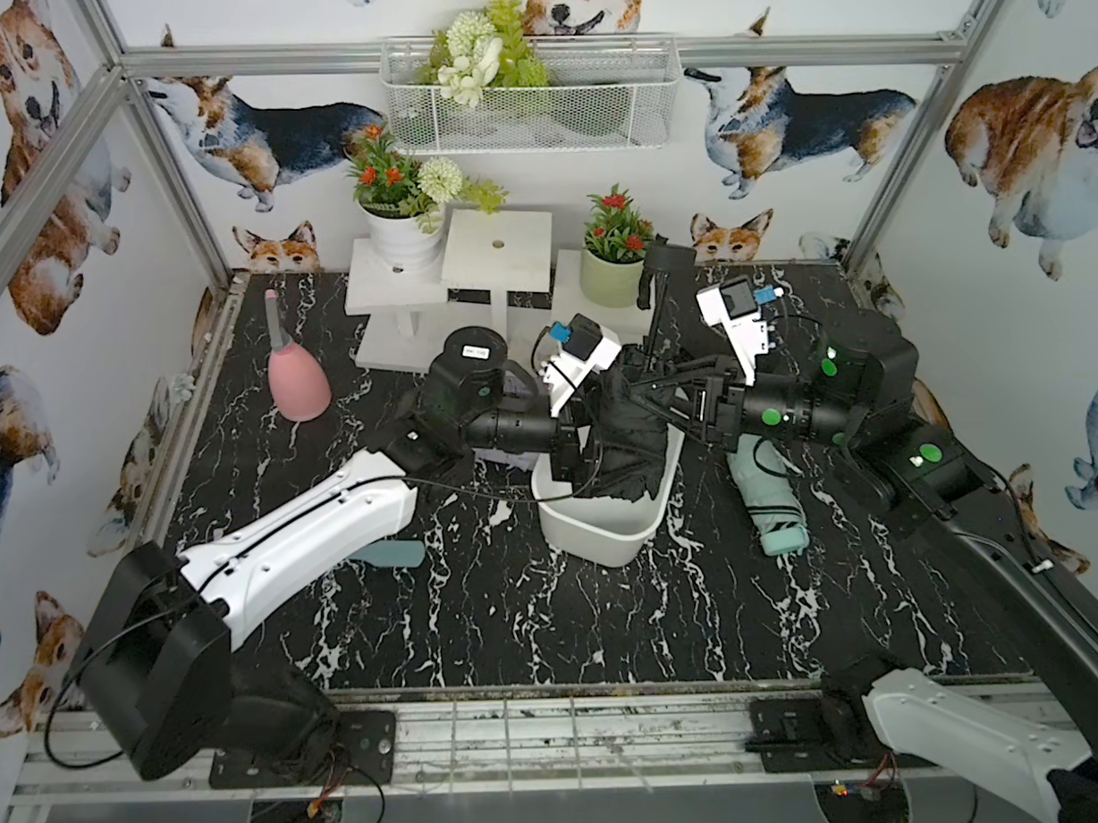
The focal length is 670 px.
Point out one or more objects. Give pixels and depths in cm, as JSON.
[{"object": "white pot red flowers", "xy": [401, 207], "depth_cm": 90.5}, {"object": "pink bulb squeeze bottle", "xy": [300, 390], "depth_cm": 99.8}, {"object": "green fern white flowers", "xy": [475, 54], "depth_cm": 80.7}]
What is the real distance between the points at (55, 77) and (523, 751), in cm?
98.5
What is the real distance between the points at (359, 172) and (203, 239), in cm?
41.0
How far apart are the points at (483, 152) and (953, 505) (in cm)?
68.7
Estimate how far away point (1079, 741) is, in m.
0.49
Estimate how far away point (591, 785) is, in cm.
73.1
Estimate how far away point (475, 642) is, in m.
0.83
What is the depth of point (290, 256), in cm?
125.7
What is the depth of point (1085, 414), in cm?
79.5
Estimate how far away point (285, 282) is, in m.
1.23
